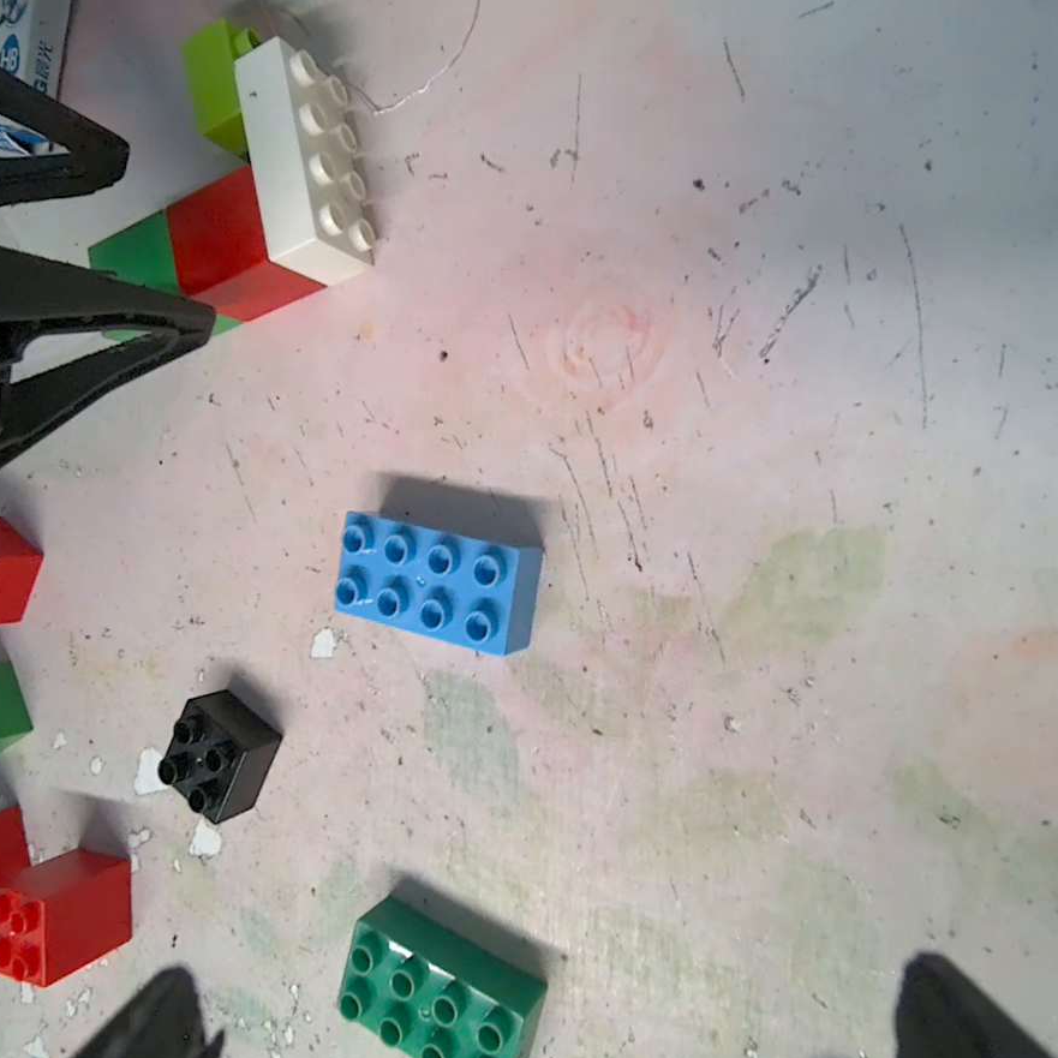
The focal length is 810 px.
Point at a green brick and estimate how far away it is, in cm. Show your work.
Pixel: (460, 1020)
Edge pixels: (350, 951), (528, 1052)
Apparent span = √((528 − 350)² + (1052 − 951)²) = 205 px
Actual span ≈ 6.5 cm
Distance = focal length × actual span ÷ apparent span = 810 × 6.5 ÷ 205 = 25.7 cm
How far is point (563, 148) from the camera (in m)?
0.26
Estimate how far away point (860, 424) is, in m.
0.23
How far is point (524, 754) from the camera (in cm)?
26.8
